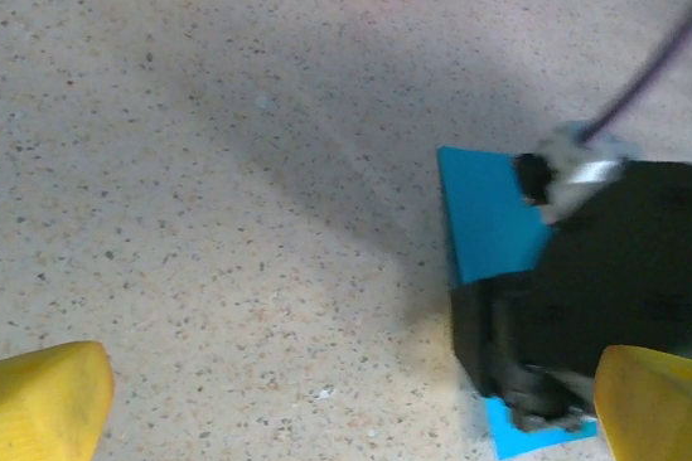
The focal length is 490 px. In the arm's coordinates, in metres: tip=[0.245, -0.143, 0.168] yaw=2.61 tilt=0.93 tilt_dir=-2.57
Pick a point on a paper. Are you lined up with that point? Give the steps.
Paper: at (485, 210)
Spot straight below the gripper: (174, 361)
Gap right in the image ≈ 0.200 m
Gap up in the image ≈ 0.100 m
Image right, in the arm's axes = (cos(yaw), sin(yaw)) = (cos(2.61), sin(2.61)) = (-0.862, 0.507)
Image up, in the arm's axes = (-sin(yaw), cos(yaw)) = (-0.507, -0.862)
Move = gap right · image right + gap up · image up = 0.200 · (-0.862, 0.507) + 0.100 · (-0.507, -0.862) = (-0.223, 0.015) m
New position = tip + move = (0.245, -0.143) + (-0.223, 0.015) = (0.022, -0.128) m
Length of the move = √((-0.223)² + 0.015²) = 0.224 m
Lined up (within 0.02 m)? 0.224 ≥ 0.02, so no
